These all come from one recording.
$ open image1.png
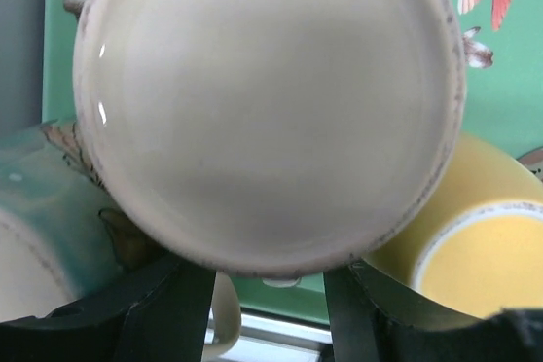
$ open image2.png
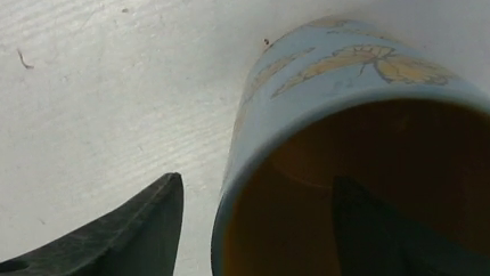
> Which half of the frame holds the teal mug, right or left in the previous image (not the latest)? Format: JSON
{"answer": "left"}
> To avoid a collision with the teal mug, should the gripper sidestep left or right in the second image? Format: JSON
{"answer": "left"}
